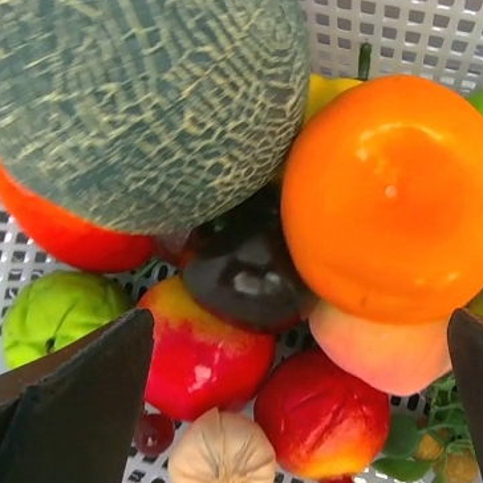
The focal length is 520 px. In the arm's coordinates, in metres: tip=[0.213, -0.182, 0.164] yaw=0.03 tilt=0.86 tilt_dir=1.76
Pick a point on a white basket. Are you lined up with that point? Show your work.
White basket: at (463, 13)
Where the gripper would land if lowered straight down: (321, 305)
Error right in the picture ≈ 0.053 m
Error up in the picture ≈ 0.113 m
Picture right, in the arm's axes = (cos(yaw), sin(yaw)) = (cos(0.03), sin(0.03)) = (1.000, 0.030)
Picture up, in the arm's axes = (-sin(yaw), cos(yaw)) = (-0.030, 1.000)
Move = error right × picture right + error up × picture up = 0.053 × (1.000, 0.030) + 0.113 × (-0.030, 1.000) = (0.050, 0.115) m
New position = tip + move = (0.213, -0.182) + (0.050, 0.115) = (0.263, -0.067) m
Length of the move = √(0.050² + 0.115²) = 0.125 m
Lined up (within 0.02 m)? 0.125 ≥ 0.02, so no
